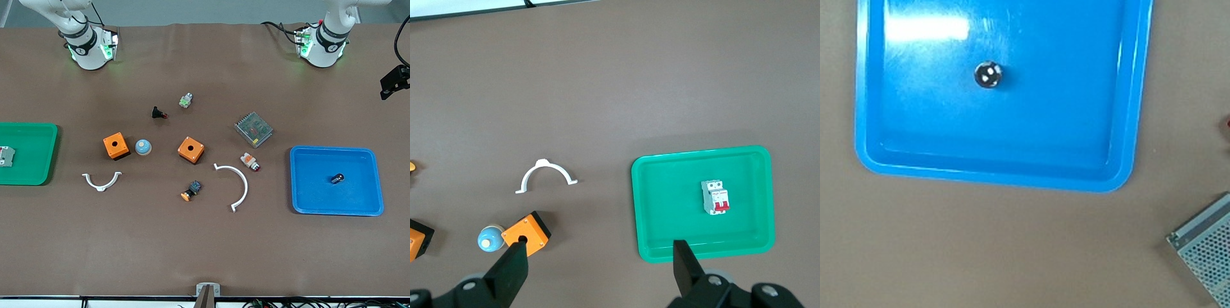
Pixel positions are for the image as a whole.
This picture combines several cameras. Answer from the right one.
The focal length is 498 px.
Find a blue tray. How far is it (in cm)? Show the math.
Position in the image: (1005, 172)
Opposite edges: (857, 58), (1143, 79)
Size in the image = sqrt((1143 - 857)^2 + (79 - 58)^2) = 287 px
Physical size ≈ 33.2 cm
Distance from the camera = focal length * physical size / size in the image = 498 * 33.2 / 287 = 57.6 cm
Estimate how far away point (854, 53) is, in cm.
60.2
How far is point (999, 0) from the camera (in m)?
0.585
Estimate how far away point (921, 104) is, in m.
0.611
